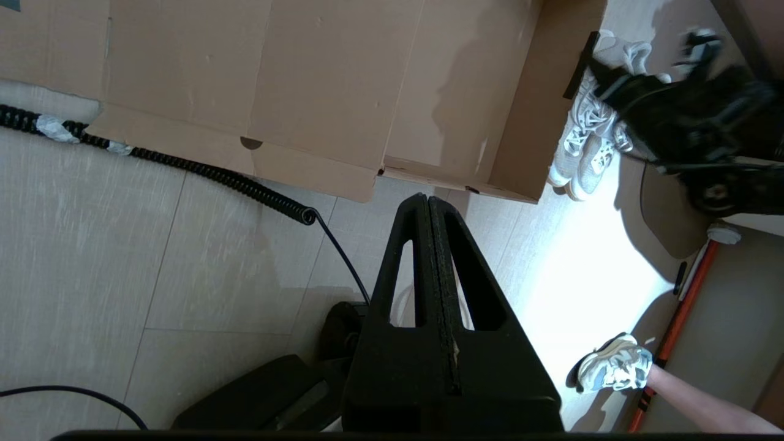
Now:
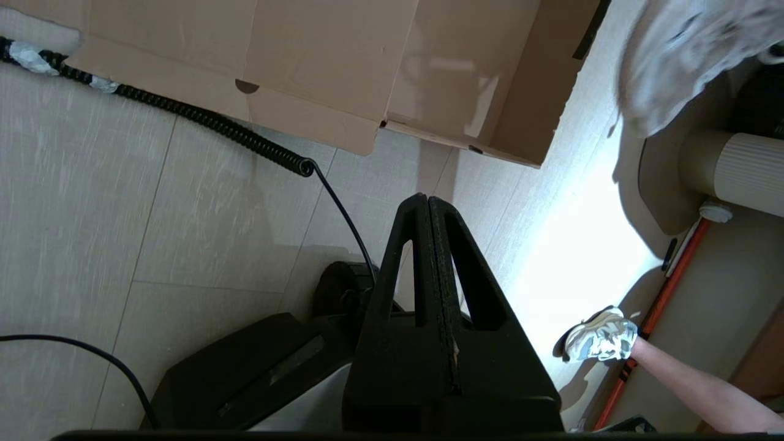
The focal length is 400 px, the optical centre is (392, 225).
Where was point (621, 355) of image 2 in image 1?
[636, 384]
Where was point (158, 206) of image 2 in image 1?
[169, 256]
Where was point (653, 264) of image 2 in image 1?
[663, 288]
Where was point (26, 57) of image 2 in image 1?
[51, 129]
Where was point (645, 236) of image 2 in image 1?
[653, 261]
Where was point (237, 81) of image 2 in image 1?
[242, 138]
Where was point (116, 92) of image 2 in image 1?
[131, 154]
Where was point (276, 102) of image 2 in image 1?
[278, 157]
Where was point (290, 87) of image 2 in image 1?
[291, 142]
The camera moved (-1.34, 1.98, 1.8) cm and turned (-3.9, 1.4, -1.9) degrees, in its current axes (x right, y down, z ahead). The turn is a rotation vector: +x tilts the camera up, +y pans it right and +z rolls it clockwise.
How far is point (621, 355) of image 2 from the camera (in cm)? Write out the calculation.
Same point in image 1: (636, 384)
Lens distortion: small
Without the rotation = (636, 384) rotated by (3.9, -1.4, 1.9) degrees = (612, 359)
Shift in x = 612 - 621 = -9 px, too small to triangulate
Depth ≈ 120.3 cm
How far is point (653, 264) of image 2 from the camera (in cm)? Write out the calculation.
Same point in image 1: (663, 288)
Lens distortion: small
Without the rotation = (663, 288) rotated by (3.9, -1.4, 1.9) degrees = (645, 268)
Shift in x = 645 - 653 = -8 px, too small to triangulate
Depth ≈ 134.0 cm
